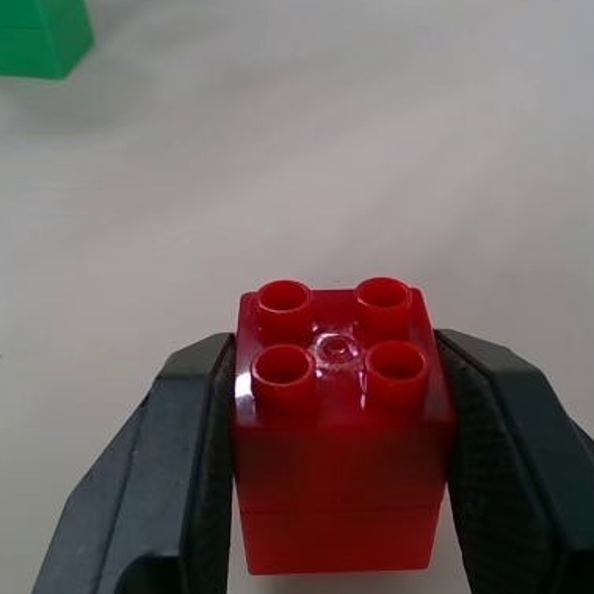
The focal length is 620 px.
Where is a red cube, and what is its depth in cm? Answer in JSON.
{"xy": [337, 427], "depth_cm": 8.0}
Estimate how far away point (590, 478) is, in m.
0.062
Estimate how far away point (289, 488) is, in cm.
8.7
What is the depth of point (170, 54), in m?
0.244
